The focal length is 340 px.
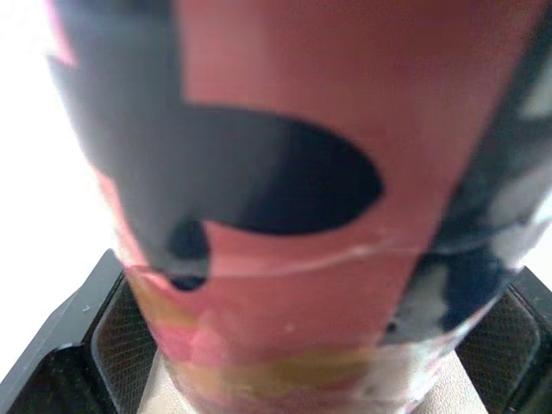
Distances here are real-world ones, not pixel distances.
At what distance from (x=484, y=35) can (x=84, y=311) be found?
72mm

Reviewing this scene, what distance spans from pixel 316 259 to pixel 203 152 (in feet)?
0.069

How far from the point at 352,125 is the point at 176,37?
22 mm

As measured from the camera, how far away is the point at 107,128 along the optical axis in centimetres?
4.6

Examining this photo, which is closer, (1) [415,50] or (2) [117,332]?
(1) [415,50]

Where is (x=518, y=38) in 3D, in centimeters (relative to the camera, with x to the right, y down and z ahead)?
(2.5, -1.7, 3.5)

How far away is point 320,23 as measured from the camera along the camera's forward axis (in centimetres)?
3.4

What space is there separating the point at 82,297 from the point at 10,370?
0.014 m

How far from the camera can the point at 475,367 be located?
0.071 metres

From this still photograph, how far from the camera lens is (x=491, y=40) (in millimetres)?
35

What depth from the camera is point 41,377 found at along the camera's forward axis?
0.053 m

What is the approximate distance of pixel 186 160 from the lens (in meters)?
0.044

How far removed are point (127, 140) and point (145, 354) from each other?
0.164 feet

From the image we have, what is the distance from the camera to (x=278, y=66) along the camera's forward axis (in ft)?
0.121

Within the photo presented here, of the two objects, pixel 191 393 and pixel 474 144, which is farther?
pixel 191 393

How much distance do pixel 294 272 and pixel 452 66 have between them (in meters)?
0.032

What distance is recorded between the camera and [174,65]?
39mm

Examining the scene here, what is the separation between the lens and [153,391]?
8.4 cm

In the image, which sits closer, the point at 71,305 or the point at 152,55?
the point at 152,55

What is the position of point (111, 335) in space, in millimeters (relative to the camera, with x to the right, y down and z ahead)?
(-31, 24, 62)

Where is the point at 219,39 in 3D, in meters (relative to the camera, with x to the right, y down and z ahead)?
(-0.006, -0.018, 0.036)
